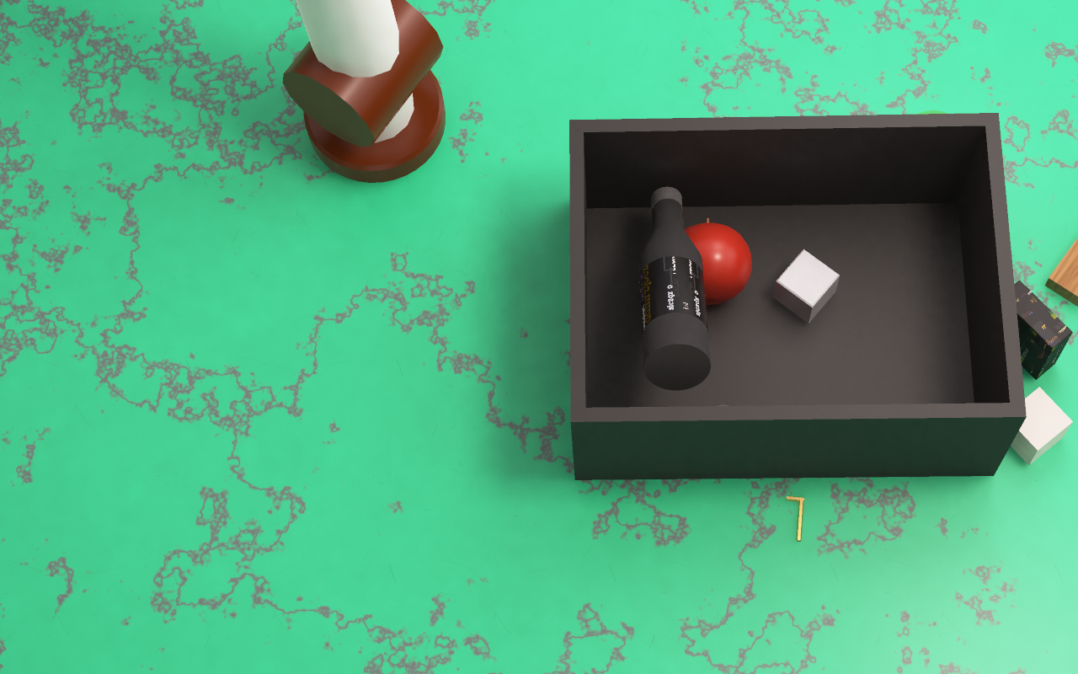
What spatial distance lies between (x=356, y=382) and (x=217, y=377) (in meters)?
0.138

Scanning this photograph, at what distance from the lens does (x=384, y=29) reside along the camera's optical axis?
1901 millimetres

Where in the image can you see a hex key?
(799, 515)

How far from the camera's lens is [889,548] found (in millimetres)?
1923

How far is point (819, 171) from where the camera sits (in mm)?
1983

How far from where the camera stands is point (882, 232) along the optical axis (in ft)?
6.691

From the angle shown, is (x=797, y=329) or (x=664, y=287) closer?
(x=664, y=287)

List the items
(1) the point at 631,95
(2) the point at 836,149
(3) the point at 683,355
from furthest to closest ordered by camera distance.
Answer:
(1) the point at 631,95 > (2) the point at 836,149 > (3) the point at 683,355

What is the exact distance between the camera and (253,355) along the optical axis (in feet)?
6.628

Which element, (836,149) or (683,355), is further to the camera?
(836,149)

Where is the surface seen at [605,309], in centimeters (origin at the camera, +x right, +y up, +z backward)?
(6.6, 2.7, -202.0)

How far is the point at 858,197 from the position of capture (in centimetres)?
203.7

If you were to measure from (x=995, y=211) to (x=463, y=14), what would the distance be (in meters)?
0.620

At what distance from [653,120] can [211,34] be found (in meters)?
0.530

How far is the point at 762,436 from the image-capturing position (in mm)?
1839

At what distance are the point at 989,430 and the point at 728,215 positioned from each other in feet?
1.232

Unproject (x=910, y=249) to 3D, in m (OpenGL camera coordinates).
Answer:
(0.371, 0.087, -2.031)

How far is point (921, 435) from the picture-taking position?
1836 mm
